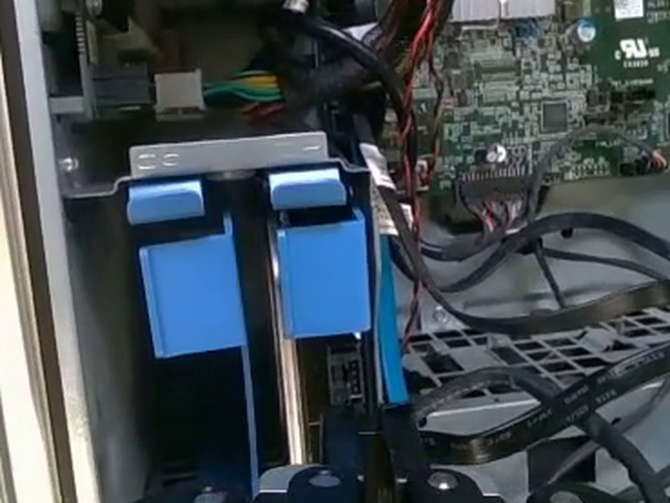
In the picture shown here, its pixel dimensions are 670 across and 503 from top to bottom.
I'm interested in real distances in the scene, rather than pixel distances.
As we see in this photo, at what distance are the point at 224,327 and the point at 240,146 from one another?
0.136 feet

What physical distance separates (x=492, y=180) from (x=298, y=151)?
0.17m

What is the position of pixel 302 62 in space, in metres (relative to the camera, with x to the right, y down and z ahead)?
(-0.011, -0.063, 0.236)

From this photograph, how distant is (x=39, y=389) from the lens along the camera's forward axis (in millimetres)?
311

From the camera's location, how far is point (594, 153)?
31.5 centimetres

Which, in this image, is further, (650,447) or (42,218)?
(650,447)

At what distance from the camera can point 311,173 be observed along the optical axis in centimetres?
16.0

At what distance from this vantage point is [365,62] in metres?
0.22

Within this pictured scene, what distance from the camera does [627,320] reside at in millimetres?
316

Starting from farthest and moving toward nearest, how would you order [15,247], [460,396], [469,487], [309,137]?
[15,247] → [460,396] → [309,137] → [469,487]

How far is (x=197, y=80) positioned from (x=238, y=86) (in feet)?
0.06

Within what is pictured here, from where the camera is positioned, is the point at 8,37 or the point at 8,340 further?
the point at 8,340

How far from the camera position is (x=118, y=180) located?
0.16 meters

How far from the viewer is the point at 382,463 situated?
0.418 ft

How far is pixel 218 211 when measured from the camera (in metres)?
0.17

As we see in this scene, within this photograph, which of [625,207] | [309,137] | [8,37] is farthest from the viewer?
[625,207]

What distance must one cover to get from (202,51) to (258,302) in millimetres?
141

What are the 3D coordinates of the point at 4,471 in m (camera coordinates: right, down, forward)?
(-0.146, 0.097, 0.316)

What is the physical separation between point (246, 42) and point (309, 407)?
0.533ft

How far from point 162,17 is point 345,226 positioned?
134 mm

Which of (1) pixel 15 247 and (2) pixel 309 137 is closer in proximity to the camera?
(2) pixel 309 137

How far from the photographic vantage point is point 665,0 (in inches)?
12.13

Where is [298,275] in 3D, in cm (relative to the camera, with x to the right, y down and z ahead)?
(-0.8, 0.5, 16.5)
